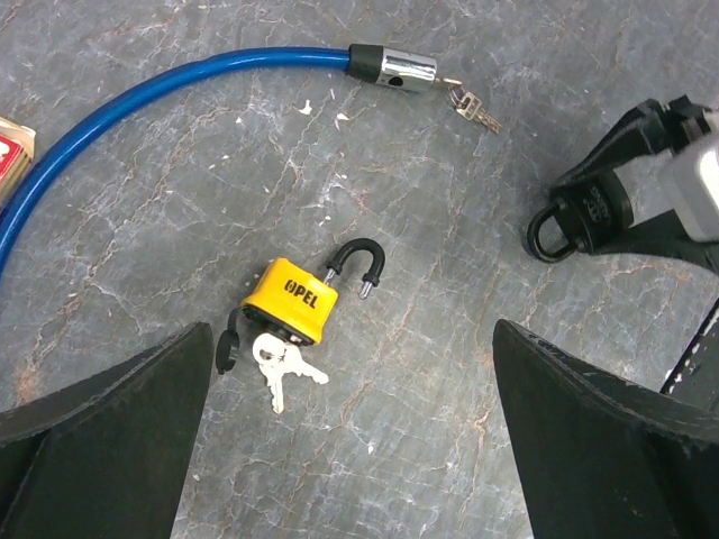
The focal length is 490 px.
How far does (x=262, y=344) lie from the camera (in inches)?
11.02

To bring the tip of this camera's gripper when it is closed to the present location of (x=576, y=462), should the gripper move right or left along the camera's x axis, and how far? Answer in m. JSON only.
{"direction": "right", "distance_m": 0.044}

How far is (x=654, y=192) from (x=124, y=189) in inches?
16.45

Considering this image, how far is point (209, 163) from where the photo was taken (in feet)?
0.989

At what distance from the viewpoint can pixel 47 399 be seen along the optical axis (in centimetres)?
8.6

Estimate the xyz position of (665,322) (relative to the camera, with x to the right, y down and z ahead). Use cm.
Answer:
(25.7, 4.5, 40.6)

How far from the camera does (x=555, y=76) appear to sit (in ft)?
1.316

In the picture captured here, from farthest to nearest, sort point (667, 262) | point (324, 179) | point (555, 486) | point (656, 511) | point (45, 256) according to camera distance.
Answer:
point (667, 262) > point (324, 179) > point (45, 256) > point (555, 486) > point (656, 511)

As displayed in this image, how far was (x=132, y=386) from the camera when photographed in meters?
0.095

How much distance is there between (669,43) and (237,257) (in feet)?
1.458

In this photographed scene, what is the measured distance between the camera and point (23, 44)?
276 millimetres

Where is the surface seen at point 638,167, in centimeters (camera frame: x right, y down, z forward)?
(24.1, -8.8, 41.8)

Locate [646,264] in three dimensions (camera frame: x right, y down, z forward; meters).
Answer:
(0.241, -0.004, 0.407)

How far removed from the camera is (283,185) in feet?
1.032

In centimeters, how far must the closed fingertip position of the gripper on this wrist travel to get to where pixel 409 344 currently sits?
18.6

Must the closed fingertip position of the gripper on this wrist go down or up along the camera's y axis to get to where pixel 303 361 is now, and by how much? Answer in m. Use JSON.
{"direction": "down", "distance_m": 0.038}

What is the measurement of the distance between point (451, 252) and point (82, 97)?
253 mm

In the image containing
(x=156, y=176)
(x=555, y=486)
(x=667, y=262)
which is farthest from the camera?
(x=667, y=262)

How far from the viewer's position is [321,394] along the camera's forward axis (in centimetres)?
30.6

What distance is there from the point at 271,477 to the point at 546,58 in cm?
38.0

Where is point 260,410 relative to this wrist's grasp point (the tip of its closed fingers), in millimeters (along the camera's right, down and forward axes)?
(-57, 66, 144)

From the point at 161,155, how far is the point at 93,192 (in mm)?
44

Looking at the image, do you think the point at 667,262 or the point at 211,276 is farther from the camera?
the point at 667,262

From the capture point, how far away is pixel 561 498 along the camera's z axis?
10.0cm

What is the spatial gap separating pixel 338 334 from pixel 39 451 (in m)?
0.249

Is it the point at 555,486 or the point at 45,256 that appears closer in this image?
the point at 555,486
